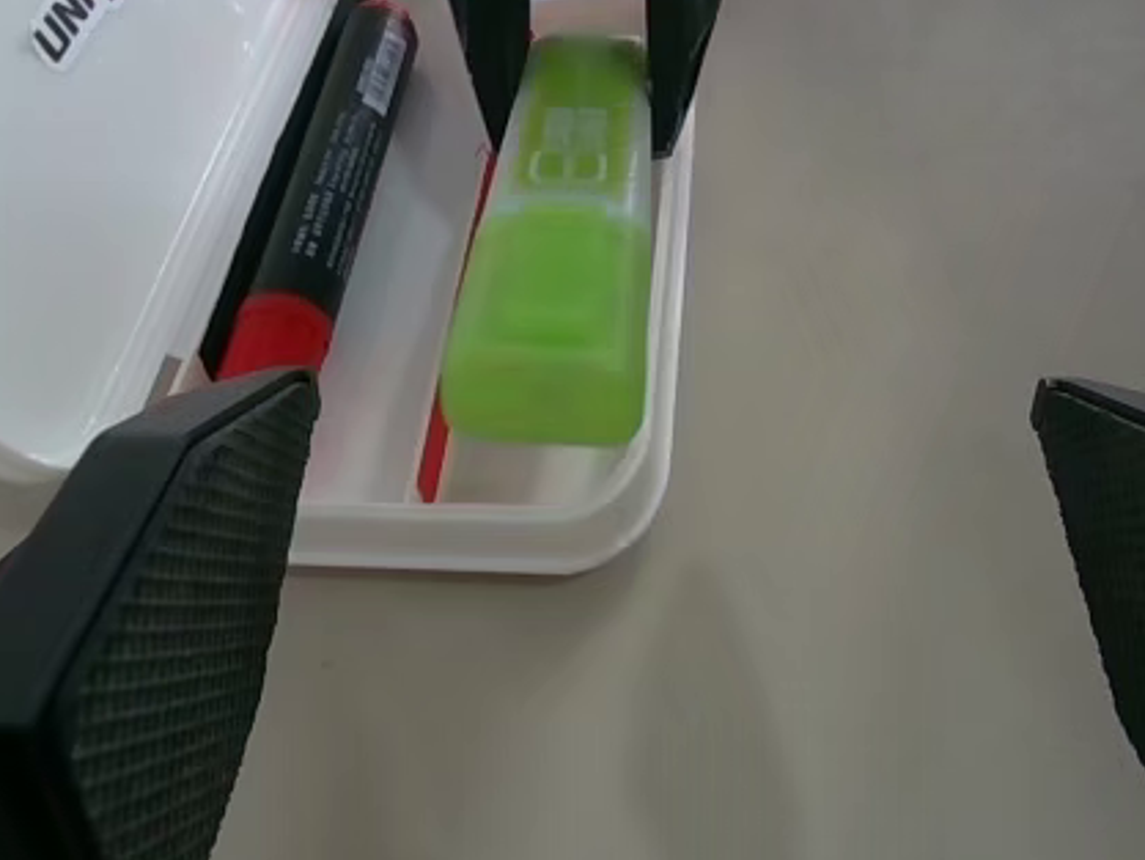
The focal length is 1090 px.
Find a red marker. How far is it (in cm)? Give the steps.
Position in the image: (314, 190)
Edges: (289, 184), (367, 212)
Size in pixels = √((367 - 289)² + (212 - 184)²) = 83 px
True size ≈ 1.6 cm
Distance from the camera = focal length × true size / size in pixels = 1090 × 1.6 / 83 = 21.0 cm
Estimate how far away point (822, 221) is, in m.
0.22
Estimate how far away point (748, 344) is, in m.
0.20
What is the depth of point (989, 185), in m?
0.22
